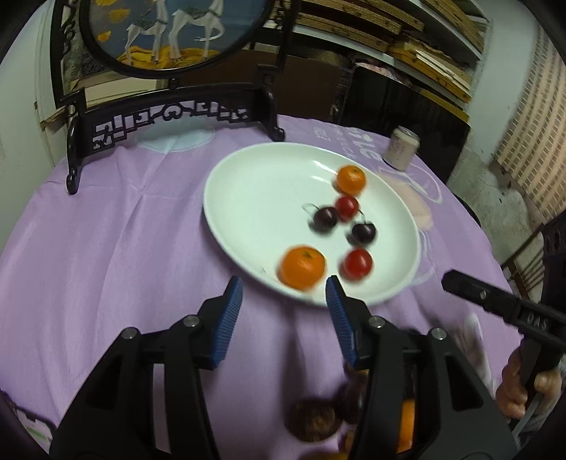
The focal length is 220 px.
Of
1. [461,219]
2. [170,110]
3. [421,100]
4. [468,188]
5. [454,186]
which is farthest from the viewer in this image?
[454,186]

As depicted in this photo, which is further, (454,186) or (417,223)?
(454,186)

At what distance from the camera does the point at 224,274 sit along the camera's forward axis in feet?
0.613

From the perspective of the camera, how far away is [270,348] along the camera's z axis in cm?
15.1

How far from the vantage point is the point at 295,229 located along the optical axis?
0.239 metres

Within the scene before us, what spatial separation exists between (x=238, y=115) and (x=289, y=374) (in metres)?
0.421

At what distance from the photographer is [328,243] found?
0.234 m

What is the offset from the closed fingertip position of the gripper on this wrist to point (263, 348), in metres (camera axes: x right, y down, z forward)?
(-0.015, 0.062, 0.019)

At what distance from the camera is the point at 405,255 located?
218 mm

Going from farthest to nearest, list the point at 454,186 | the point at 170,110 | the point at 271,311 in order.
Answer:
the point at 454,186
the point at 170,110
the point at 271,311

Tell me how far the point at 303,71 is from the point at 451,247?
97.3 cm

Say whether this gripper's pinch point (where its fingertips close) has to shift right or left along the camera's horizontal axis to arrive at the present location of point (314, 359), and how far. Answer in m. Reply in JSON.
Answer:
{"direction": "right", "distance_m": 0.025}

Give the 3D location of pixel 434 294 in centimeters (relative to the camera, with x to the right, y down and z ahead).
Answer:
(19.2, 8.8, 21.7)

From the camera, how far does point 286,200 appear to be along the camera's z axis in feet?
0.882

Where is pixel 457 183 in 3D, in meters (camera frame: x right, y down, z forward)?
(1.296, -0.308, 1.210)

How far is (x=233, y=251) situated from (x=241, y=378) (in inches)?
3.95

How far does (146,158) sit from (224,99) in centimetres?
17.3

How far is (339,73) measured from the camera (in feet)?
2.825

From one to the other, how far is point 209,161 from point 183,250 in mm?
167

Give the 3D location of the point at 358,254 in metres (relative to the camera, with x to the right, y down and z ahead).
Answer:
(0.070, 0.027, 0.192)

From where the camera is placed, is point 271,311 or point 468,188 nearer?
point 271,311

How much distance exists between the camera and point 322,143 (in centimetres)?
42.9

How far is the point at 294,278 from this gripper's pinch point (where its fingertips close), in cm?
4.2

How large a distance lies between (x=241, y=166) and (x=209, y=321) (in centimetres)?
22.2

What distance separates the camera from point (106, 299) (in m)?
0.137

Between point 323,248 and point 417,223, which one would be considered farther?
point 417,223

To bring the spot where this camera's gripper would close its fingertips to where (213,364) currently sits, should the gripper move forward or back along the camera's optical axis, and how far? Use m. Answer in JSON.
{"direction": "back", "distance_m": 0.069}
